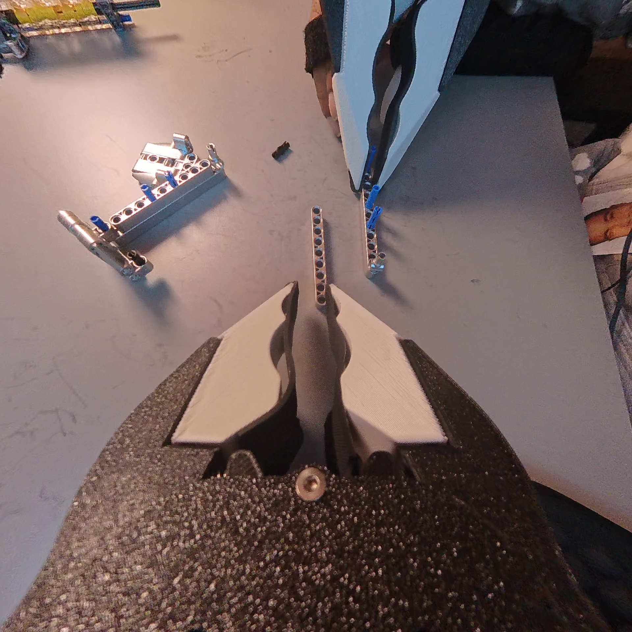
Measured in 3D, the distance from pixel column 527, row 39 to pixel column 495, row 180 is 15 cm.
The distance from pixel column 569, row 444 to pixel column 66, row 74 is 43 cm.
The camera sees pixel column 354, row 422 at a depth of 7 cm.
From the viewpoint, pixel column 495, row 180 is farther than pixel column 200, row 430 by approximately 14 cm.
Pixel column 569, row 444 has a depth from the camera of 15 cm.
